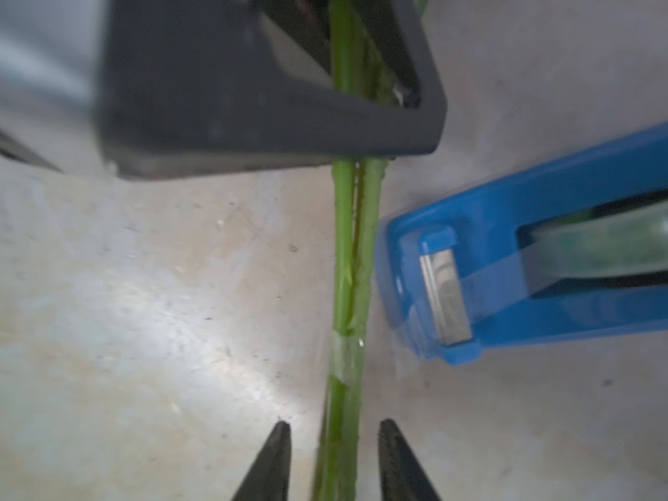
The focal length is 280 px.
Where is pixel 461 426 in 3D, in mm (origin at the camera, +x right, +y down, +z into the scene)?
(56, 72, 120)

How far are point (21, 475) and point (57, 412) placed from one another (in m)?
0.03

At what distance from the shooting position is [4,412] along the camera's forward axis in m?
0.12

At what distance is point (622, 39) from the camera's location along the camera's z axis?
109 mm

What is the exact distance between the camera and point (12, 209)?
11.4cm

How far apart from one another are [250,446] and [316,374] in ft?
0.14

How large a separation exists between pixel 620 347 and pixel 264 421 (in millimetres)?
156

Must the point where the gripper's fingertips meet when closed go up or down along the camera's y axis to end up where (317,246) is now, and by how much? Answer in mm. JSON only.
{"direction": "up", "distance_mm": 54}

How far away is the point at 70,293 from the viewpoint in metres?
0.12

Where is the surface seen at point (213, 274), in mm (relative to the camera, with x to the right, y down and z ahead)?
(-49, 10, 116)

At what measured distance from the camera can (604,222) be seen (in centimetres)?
6.9

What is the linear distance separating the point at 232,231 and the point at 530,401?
144mm

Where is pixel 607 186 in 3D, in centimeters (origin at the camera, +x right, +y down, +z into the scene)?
(7.3, -1.6, 7.5)

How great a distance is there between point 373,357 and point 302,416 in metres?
0.04

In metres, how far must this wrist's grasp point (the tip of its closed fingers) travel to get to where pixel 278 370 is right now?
0.04

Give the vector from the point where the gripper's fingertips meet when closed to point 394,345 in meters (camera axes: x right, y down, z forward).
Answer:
(0.024, -0.016, 0.024)

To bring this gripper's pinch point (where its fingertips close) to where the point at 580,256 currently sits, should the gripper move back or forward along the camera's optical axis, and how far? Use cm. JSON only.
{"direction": "back", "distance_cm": 2.1}

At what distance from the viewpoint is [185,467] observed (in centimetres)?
12.1

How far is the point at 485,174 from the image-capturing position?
0.11 meters

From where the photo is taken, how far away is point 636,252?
65 mm

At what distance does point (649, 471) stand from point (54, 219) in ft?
0.90

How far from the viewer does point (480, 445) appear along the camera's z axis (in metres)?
0.12
